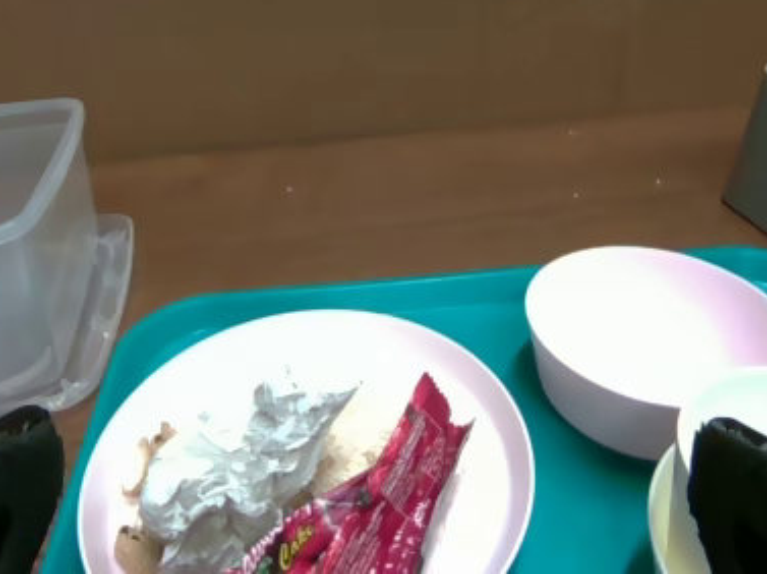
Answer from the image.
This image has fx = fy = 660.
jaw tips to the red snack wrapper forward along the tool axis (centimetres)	8.2
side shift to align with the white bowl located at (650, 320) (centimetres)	14.6 right
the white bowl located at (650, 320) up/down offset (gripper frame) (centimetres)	13.8 down
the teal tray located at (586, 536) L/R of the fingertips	right
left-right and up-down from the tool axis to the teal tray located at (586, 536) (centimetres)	8.4 right and 16.1 down
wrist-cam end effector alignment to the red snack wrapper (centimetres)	0.7 left and 12.6 down
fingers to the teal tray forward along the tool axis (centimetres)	10.8
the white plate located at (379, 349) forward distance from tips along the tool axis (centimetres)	20.8
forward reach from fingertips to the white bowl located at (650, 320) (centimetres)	22.3
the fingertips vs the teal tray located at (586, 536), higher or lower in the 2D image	higher
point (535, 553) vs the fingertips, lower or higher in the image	lower
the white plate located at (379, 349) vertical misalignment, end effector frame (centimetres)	14.5 down
